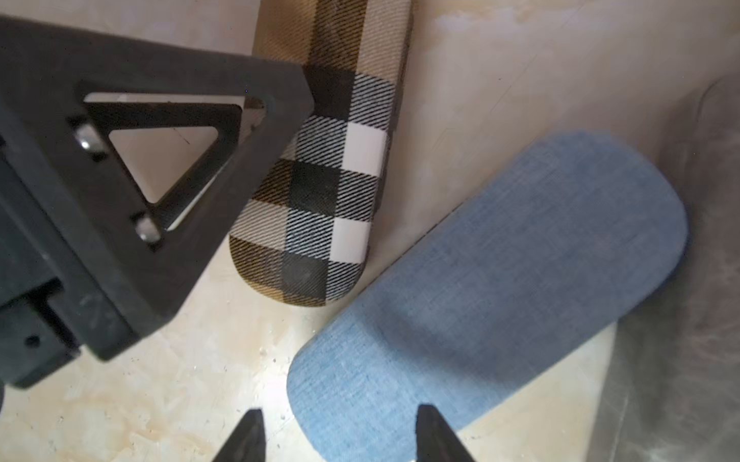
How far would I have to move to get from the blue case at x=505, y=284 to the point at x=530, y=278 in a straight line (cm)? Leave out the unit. 0.8
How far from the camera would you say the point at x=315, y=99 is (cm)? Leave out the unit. 13.1
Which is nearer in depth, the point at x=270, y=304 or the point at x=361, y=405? point at x=361, y=405
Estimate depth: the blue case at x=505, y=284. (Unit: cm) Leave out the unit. 12.2
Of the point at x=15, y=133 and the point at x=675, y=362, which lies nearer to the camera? point at x=15, y=133
